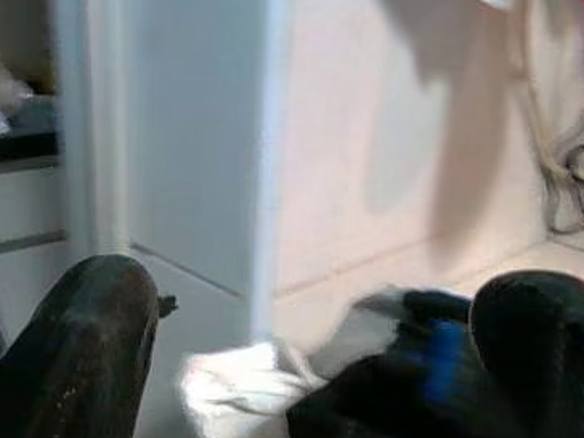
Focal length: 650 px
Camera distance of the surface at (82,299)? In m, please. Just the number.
0.079
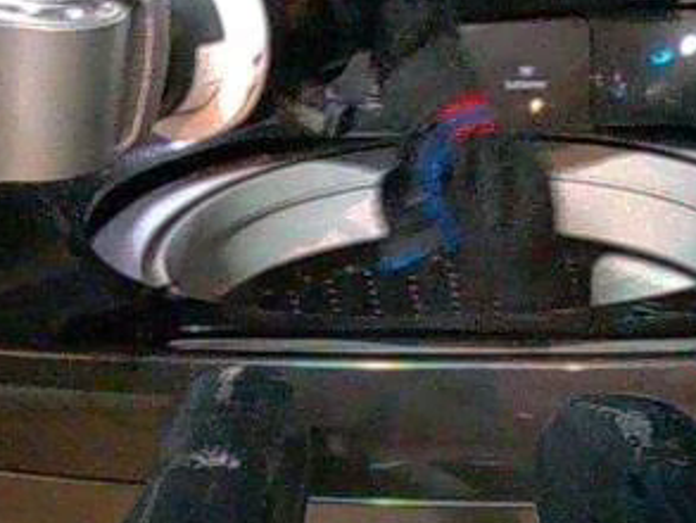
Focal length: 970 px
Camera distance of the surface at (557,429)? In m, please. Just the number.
0.101
